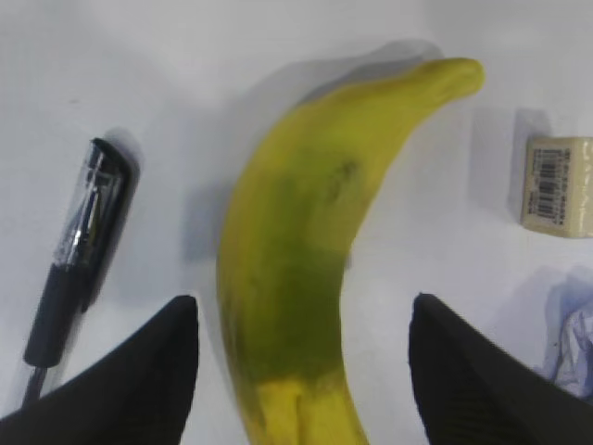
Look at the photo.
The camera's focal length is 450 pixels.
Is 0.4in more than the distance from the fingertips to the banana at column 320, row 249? no
